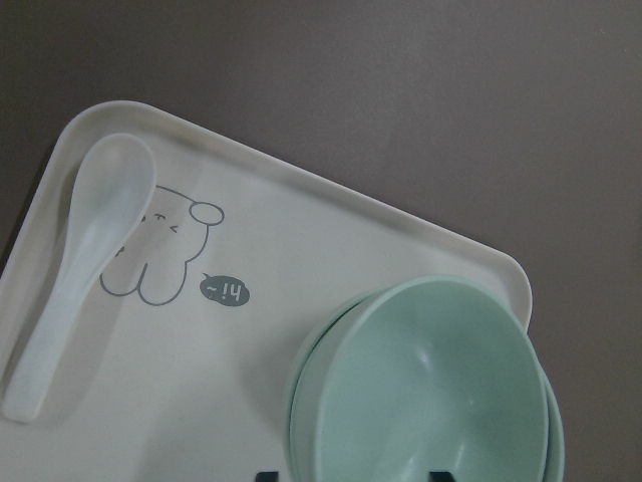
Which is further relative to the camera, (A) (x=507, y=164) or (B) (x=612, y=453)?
(B) (x=612, y=453)

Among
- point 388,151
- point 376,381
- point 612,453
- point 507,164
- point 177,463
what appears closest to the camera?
point 177,463

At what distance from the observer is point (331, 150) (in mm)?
293

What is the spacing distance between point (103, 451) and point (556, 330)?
12.24 inches

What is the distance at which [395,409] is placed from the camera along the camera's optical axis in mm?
284

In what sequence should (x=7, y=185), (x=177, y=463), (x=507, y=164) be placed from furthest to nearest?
(x=507, y=164), (x=177, y=463), (x=7, y=185)

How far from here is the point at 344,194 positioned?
28.7cm

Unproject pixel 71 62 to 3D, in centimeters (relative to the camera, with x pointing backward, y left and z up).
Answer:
(-24.5, 13.1, 9.5)

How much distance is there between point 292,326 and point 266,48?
0.168 metres

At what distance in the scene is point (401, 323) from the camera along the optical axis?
0.928ft

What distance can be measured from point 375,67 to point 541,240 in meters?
0.176

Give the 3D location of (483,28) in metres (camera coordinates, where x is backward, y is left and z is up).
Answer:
(-0.337, -0.117, 0.156)

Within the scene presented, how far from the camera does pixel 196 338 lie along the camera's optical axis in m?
0.259

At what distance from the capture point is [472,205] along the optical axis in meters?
0.328

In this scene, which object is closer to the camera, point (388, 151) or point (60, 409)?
point (60, 409)

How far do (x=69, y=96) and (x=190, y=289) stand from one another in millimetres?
119

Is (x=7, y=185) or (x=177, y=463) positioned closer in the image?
(x=7, y=185)

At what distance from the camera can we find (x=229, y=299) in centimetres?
26.6

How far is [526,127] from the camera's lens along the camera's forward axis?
1.138 ft

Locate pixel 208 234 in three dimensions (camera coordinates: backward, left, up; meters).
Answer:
(-0.263, 0.064, 0.005)

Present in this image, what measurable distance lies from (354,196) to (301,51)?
3.75 inches

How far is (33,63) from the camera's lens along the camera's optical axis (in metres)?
0.238

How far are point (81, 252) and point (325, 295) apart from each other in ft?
0.445
